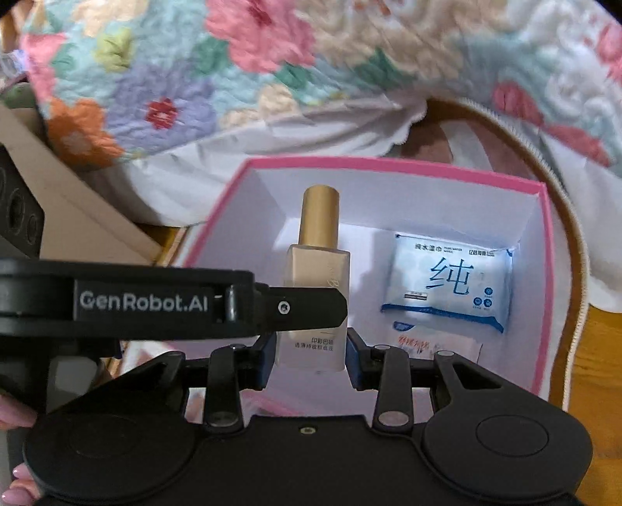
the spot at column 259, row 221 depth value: 32.0 cm
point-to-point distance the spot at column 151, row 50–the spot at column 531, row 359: 45.3 cm
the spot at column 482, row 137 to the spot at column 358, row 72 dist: 12.9 cm
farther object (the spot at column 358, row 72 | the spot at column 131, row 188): the spot at column 131, row 188
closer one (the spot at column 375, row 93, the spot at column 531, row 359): the spot at column 531, row 359
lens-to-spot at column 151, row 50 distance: 22.5 cm
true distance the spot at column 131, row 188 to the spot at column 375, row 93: 38.4 cm
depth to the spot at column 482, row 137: 21.5 cm
